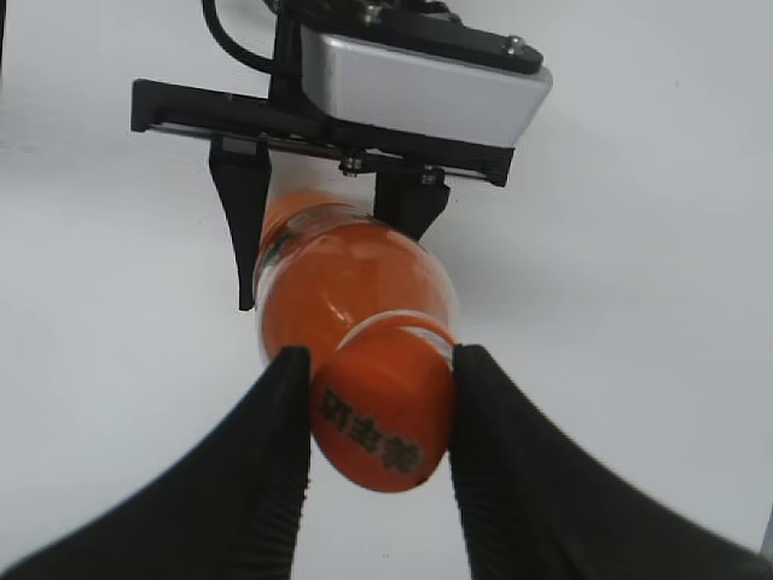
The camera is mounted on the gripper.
Query: How far is the ribbed orange cap from me, looking through this camera? In mm, please.
Result: It's 103 mm away.
Query: Ignore everything else; how wide is the ribbed orange cap? In mm, please.
Result: My estimate is 26 mm.
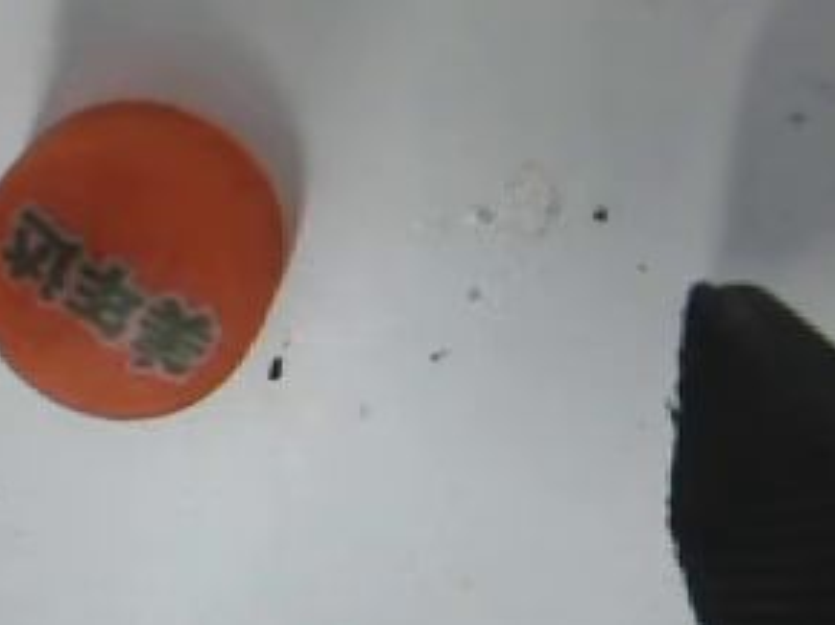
Query: How far is the cap from me, looking through this camera? In mm, please.
Result: It's 121 mm away.
Query: Ignore everything else; how wide is the cap? In mm, please.
Result: My estimate is 26 mm.
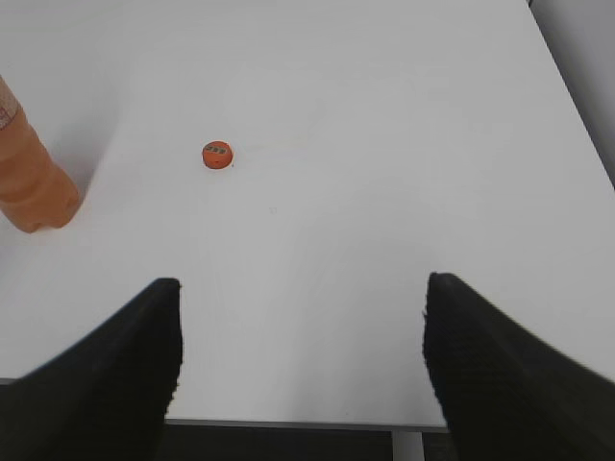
Query: How far is the cap from me, looking through this camera? In mm, please.
Result: It's 472 mm away.
